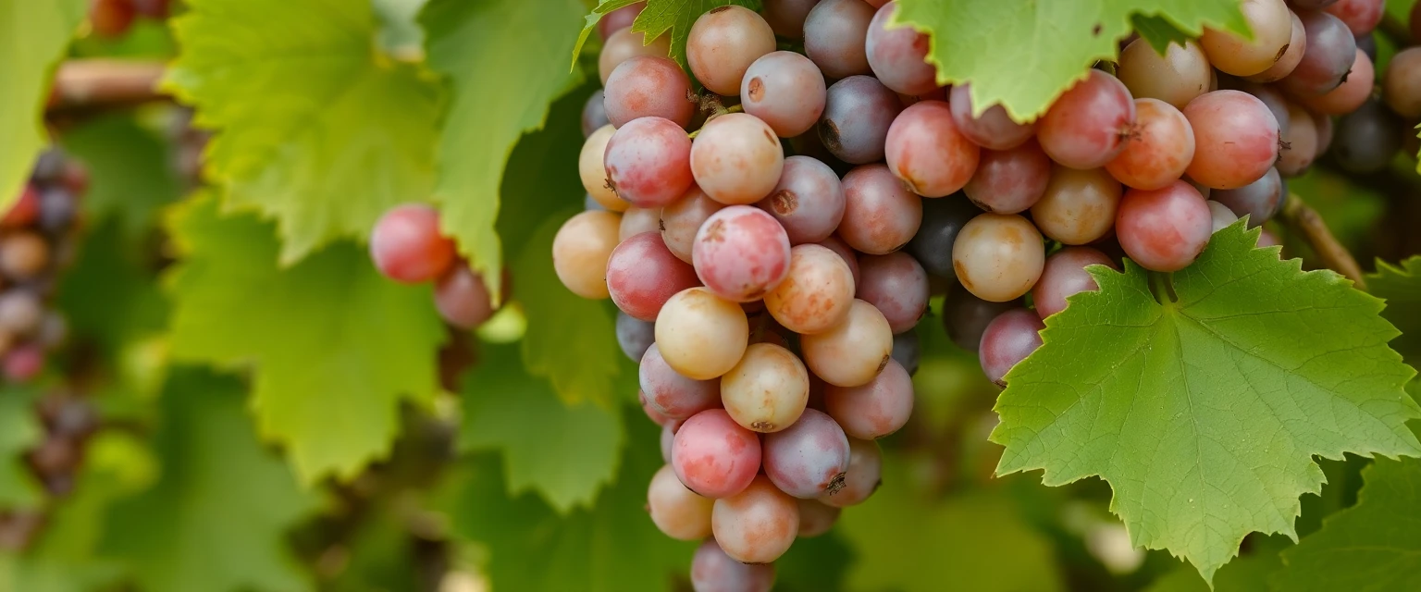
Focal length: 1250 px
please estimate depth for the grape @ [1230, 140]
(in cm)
20.5
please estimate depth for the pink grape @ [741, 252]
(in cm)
19.5
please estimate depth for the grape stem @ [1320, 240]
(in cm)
25.1
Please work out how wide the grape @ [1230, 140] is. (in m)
0.016
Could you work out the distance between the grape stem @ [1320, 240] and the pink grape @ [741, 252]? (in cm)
13.0
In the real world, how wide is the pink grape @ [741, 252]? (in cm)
1.5
